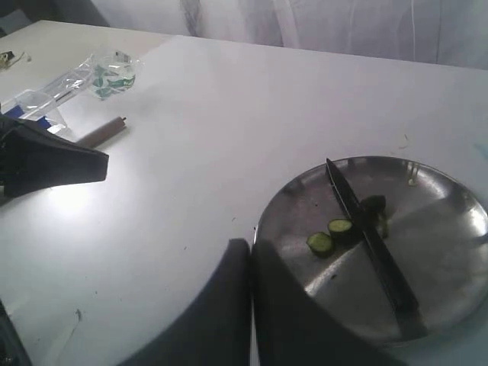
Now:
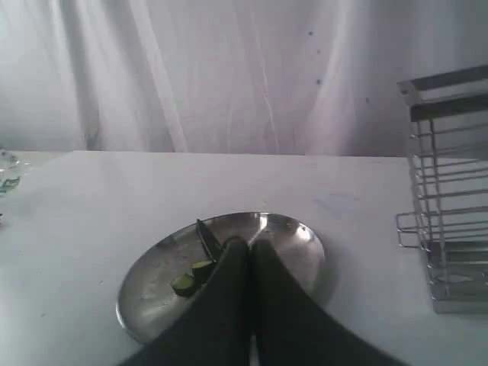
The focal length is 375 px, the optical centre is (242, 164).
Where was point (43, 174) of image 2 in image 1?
[155, 71]
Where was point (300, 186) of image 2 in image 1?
[451, 121]
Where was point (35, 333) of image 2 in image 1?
[179, 272]
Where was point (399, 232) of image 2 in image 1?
out of view
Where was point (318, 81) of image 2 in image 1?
out of view
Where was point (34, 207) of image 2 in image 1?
[154, 115]
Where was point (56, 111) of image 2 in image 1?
out of view
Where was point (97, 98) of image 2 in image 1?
out of view
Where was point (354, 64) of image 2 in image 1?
out of view
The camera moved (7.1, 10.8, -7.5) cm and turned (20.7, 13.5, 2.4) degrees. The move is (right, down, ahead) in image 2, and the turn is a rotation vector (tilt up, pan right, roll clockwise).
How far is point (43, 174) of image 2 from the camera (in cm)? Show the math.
Match in image 1: (155, 71)
Lens distortion: small
Without the rotation = (155, 71) rotated by (-20.7, -13.5, -2.4) degrees = (56, 213)
Disparity in y = 213 - 174 = 39 px
Pixels from centre = 213 - 164 = 49 px
Depth = (focal length * move down - pixels from centre * move ahead) / disparity = (375 * 10.8 - 49 * (-7.5)) / 39 = (4050 - (-367.5)) / 39 = 4417.5 / 39 = 113.3 cm
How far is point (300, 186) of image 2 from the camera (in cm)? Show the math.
Match in image 1: (451, 121)
Lens distortion: small
Without the rotation = (451, 121) rotated by (-20.7, -13.5, -2.4) degrees = (350, 250)
Disparity in y = 250 - 186 = 64 px
Pixels from centre = 250 - 164 = 86 px
Depth = (focal length * move down - pixels from centre * move ahead) / disparity = (375 * 10.8 - 86 * (-7.5)) / 64 = (4050 - (-645)) / 64 = 4695 / 64 = 73.4 cm
